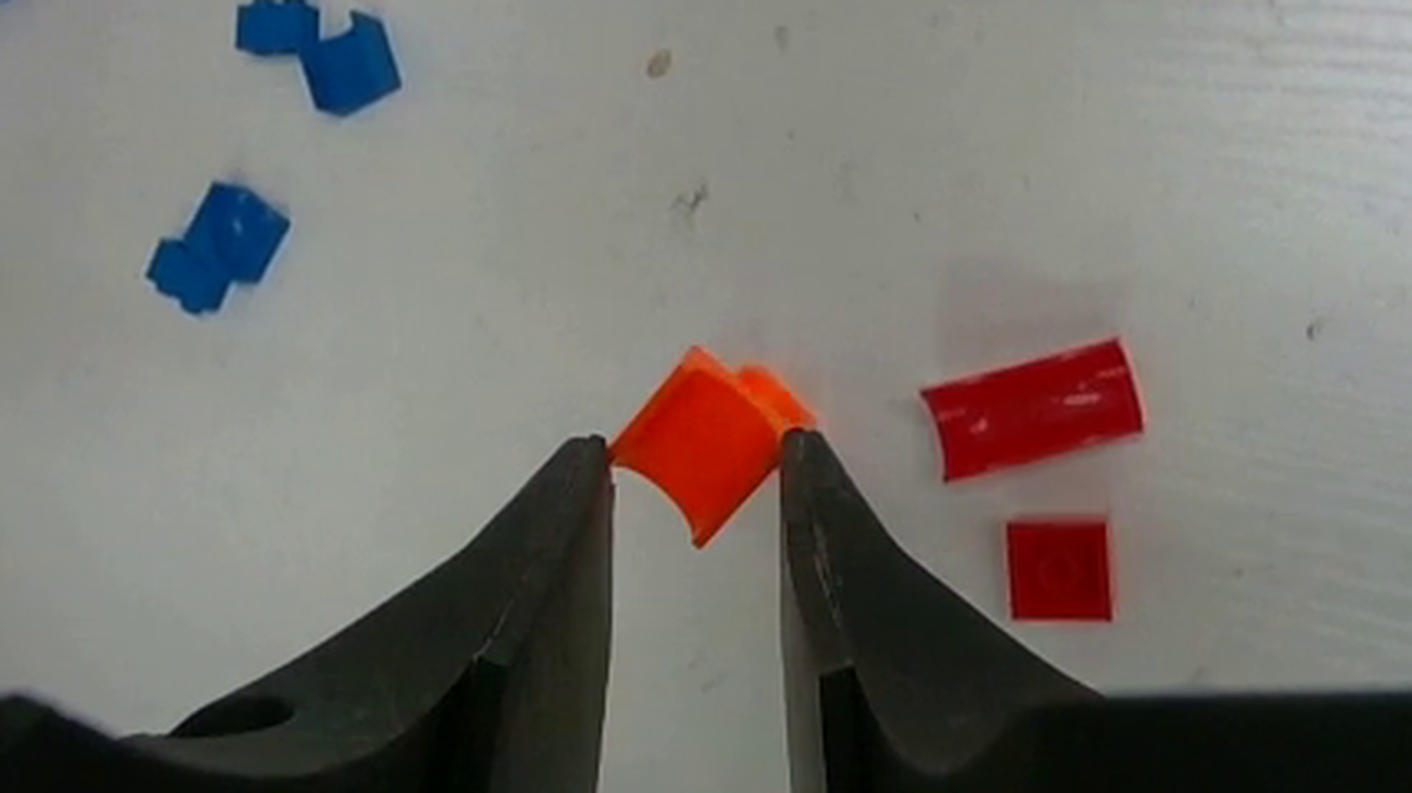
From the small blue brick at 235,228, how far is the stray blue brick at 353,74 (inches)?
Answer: approximately 1.6 inches
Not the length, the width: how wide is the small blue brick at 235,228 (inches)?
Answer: approximately 0.7 inches
